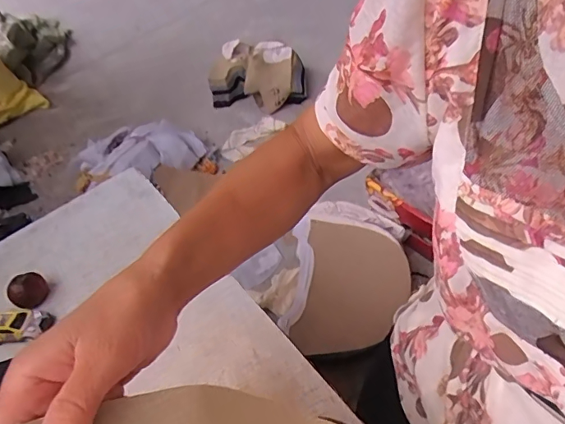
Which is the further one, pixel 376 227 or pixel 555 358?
pixel 376 227

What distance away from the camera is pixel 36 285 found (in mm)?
483

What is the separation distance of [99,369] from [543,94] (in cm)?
24.3

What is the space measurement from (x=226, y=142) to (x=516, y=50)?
43.55 inches

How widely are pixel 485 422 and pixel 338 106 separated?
0.275m

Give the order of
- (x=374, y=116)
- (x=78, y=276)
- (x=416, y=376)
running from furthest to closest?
(x=78, y=276) > (x=416, y=376) > (x=374, y=116)

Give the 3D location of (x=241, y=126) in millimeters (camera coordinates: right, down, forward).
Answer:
(-116, -245, 1342)

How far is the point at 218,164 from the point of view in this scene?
125.3cm

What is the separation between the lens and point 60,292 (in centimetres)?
49.9

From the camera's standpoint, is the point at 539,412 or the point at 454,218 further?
the point at 539,412

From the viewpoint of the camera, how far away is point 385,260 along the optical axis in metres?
0.866

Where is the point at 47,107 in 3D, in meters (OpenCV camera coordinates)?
(-0.810, -0.362, 1.644)

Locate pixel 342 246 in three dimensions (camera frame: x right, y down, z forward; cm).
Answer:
(11.5, 6.4, 87.2)

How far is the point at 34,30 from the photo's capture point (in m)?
1.817

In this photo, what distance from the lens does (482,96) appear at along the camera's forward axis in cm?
23.6

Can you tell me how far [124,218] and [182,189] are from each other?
660mm

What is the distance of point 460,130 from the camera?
248 mm

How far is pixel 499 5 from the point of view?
217 millimetres

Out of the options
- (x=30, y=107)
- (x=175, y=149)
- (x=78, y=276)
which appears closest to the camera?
(x=78, y=276)

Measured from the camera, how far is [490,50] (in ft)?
0.748

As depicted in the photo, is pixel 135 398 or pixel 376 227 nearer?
pixel 135 398

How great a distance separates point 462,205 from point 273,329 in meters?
0.228

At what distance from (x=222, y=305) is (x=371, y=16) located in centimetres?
29.0
